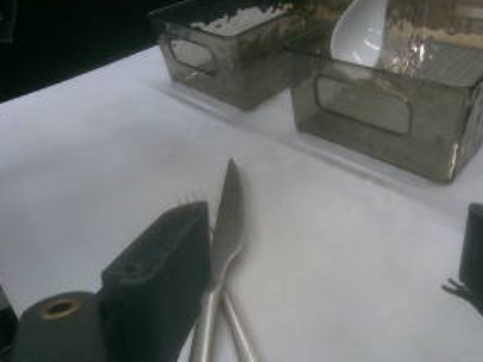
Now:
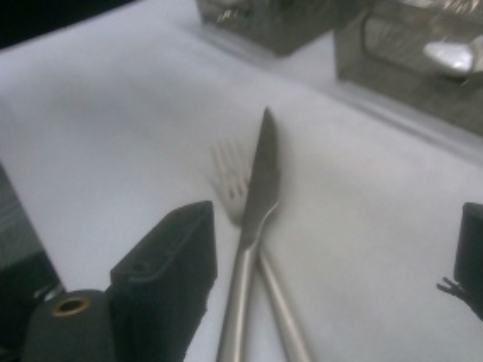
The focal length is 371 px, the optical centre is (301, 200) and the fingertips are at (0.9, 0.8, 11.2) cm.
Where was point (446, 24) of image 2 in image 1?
[386, 82]
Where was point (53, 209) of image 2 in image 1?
[19, 263]
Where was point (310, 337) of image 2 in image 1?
out of view
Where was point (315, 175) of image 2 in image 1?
[276, 219]
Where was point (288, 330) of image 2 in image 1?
out of view
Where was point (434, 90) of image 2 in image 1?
[383, 139]
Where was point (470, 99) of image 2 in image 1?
[414, 146]
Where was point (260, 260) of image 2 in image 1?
[224, 302]
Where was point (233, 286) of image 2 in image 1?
[198, 328]
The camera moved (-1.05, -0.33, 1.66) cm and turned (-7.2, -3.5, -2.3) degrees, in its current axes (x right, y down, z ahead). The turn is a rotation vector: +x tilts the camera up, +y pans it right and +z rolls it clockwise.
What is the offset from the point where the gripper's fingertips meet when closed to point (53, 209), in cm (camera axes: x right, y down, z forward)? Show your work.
Match in image 1: (19, 263)
Lens distortion: small
With the camera's turn undone = (19, 263) rotated by (7.2, 3.5, 2.3) degrees = (55, 204)
Disparity in y = 204 - 209 = -5 px, too small to triangulate
Depth ~ 25.2 cm
Right of the camera ~ -17.0 cm
Down from the camera ~ 0.7 cm
Offset = (right, down, depth) - fingertips = (-17.0, 0.7, 25.2) - (0.9, 0.8, 11.2) = (-17.9, -0.1, 14.0) cm
Between the fingers? no
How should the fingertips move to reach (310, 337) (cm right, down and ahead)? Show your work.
Match in image 1: out of view, so can't triangulate
Depth ~ 17.6 cm
Right of the camera = (x - centre x) * depth / focal length = (310 - 301) * 17.6 / 371 = 0.4 cm
Down from the camera = (y - centre y) * depth / focal length = (337 - 200) * 17.6 / 371 = 6.5 cm
Offset = (right, down, depth) - fingertips = (0.4, 6.5, 17.6) - (0.9, 0.8, 11.2) = (-0.5, 5.7, 6.4) cm
Between the fingers? no
